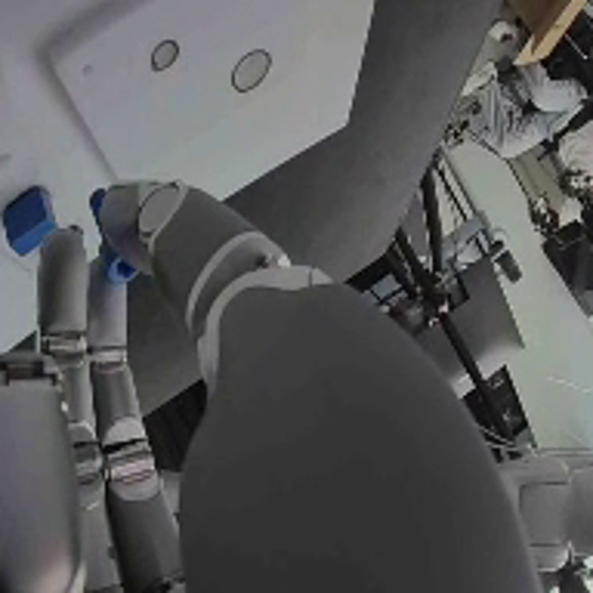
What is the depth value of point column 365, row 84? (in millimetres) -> It's 286 mm away.
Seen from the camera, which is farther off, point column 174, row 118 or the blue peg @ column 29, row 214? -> point column 174, row 118
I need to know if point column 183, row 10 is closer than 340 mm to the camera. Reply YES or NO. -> YES.
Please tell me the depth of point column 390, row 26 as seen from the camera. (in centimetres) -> Point column 390, row 26 sits about 24.7 cm away.
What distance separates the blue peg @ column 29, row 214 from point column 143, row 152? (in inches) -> approx 2.5 in
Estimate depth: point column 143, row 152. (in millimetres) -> It's 193 mm away.
